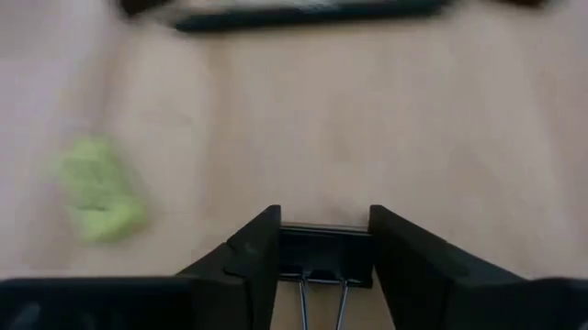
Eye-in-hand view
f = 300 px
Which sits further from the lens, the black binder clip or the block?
the block
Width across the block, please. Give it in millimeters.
26 millimetres
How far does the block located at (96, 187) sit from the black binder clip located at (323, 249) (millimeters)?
95 millimetres
